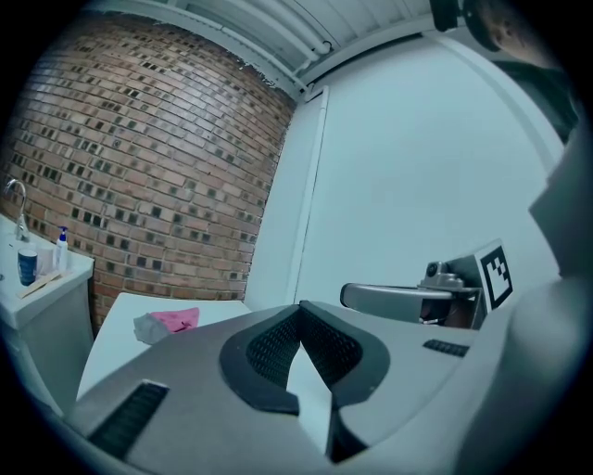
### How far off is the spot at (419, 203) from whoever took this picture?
Roughly 32.8 cm

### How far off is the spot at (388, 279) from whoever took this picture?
Roughly 34.5 cm

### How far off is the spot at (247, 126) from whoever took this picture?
Roughly 75.3 cm

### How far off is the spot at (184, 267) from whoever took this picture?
Roughly 57.8 cm

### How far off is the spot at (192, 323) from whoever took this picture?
Roughly 35.8 cm

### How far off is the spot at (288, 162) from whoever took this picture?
Roughly 83.6 cm

